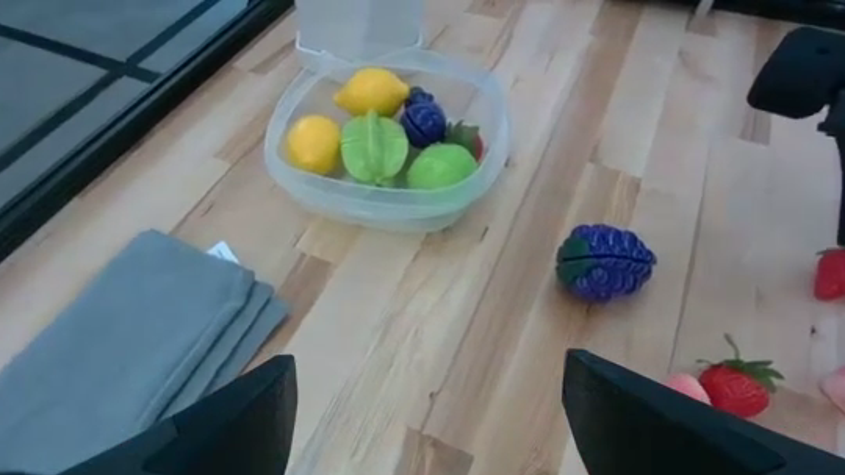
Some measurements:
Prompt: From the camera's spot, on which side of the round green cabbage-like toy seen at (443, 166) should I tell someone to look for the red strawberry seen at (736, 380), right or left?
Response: right

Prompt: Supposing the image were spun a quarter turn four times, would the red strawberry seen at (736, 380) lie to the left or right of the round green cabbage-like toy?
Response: right

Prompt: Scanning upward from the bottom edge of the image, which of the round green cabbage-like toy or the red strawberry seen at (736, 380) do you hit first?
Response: the red strawberry

